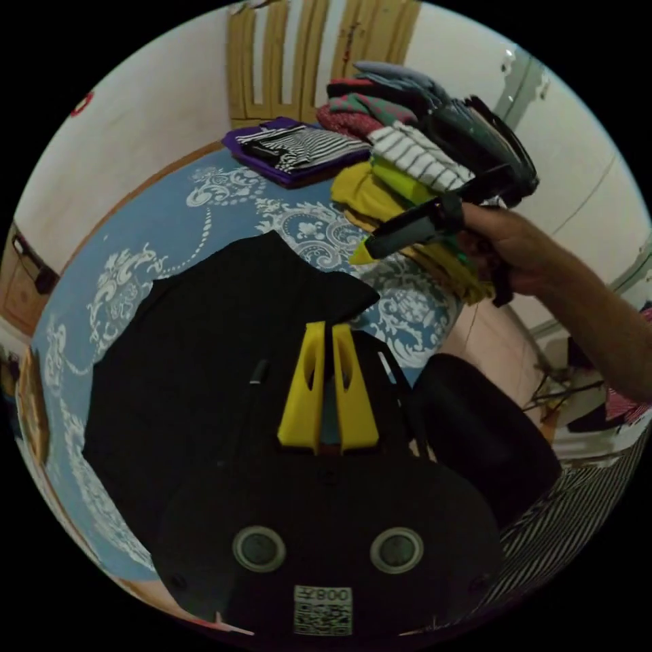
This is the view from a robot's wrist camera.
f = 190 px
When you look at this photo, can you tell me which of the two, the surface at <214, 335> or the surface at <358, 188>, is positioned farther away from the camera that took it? surface at <358, 188>
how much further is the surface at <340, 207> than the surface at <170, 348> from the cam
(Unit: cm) 15.1
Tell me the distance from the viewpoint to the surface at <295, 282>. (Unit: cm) 31.8
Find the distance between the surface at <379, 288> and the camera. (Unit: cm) 34.1
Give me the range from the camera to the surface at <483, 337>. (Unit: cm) 108.9
